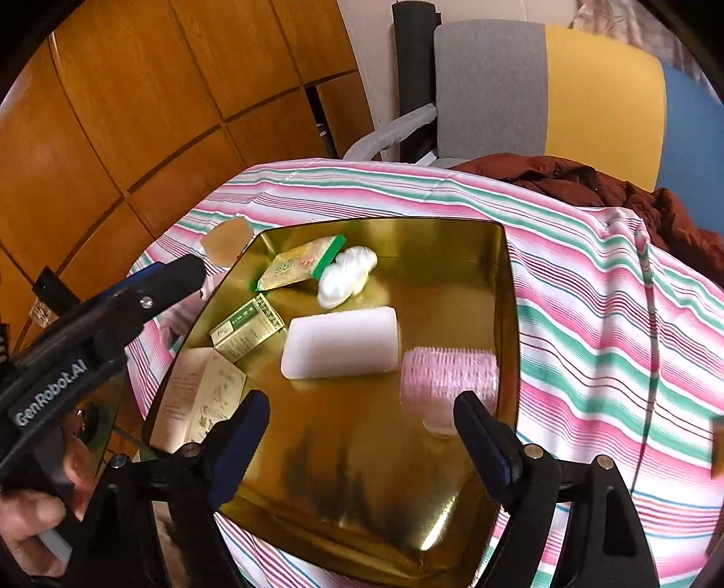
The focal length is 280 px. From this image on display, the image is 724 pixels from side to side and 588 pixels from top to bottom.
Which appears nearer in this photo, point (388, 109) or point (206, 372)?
point (206, 372)

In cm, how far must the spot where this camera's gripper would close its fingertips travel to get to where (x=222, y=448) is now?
7.1

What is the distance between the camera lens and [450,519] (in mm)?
139

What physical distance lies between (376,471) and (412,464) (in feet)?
0.081

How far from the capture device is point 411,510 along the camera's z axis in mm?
149

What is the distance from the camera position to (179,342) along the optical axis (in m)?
0.308

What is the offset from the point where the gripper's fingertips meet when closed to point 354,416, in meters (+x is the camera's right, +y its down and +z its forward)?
(-0.006, 0.039, 0.072)

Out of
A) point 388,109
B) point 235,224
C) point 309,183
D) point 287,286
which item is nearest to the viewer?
point 287,286

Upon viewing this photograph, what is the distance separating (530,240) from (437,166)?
27.13 inches

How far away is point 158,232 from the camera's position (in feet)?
2.083

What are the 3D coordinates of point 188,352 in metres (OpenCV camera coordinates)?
(-0.153, 0.032, 0.213)

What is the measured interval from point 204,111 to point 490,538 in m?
1.031

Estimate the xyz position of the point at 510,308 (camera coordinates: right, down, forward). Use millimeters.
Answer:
(100, -6, 168)

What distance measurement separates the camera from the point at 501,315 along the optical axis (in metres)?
0.201

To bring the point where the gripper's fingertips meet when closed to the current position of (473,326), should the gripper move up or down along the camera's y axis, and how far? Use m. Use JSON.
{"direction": "up", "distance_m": 0.029}

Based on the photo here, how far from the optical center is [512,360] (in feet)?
0.479

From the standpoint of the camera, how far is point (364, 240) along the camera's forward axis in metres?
0.284

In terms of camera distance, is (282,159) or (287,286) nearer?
(287,286)

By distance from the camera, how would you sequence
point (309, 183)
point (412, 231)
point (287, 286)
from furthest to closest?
point (309, 183), point (287, 286), point (412, 231)

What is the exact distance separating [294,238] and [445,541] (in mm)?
320

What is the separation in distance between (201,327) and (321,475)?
17.9 centimetres

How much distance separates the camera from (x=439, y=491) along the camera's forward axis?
6.01 inches

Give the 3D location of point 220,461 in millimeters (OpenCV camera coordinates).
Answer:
(-43, 44, 70)

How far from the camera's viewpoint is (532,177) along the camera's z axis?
1.398 ft

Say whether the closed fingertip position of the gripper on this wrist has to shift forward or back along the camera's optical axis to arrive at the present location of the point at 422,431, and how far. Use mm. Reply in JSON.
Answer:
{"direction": "forward", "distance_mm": 52}

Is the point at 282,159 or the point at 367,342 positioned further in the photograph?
the point at 282,159

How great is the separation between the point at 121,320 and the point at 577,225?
41.4 centimetres
